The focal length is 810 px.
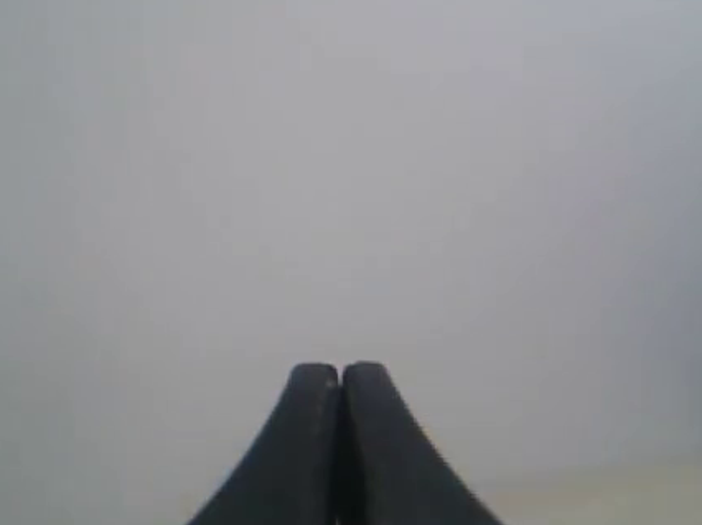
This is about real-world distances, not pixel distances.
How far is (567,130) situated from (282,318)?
274mm

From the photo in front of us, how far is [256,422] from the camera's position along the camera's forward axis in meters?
0.69

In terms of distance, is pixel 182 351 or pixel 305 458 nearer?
pixel 305 458

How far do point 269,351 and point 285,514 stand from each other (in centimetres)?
59.7

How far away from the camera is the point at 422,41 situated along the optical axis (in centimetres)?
59.6

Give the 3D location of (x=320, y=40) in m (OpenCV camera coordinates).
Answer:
(-0.022, -0.162, 0.581)

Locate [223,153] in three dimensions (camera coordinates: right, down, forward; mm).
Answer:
(-95, -81, 596)

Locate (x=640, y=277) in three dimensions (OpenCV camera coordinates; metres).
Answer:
(0.248, 0.012, 0.709)

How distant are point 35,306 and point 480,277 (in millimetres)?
352

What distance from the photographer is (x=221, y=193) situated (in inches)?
23.93

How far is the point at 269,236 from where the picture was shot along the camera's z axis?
0.63 metres

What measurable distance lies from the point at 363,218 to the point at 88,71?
0.763 ft

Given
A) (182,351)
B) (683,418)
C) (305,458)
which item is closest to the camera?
(305,458)

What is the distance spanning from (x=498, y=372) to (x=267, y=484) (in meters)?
0.65

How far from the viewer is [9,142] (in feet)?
1.85

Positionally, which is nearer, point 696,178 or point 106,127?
point 106,127

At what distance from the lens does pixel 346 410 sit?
0.10m

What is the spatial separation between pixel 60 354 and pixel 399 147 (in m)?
0.31

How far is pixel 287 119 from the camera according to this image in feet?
1.96

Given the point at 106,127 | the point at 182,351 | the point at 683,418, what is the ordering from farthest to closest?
the point at 683,418
the point at 182,351
the point at 106,127

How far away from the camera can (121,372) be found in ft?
2.15

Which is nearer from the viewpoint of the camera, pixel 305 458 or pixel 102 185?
pixel 305 458

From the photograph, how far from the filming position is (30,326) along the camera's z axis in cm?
61.6
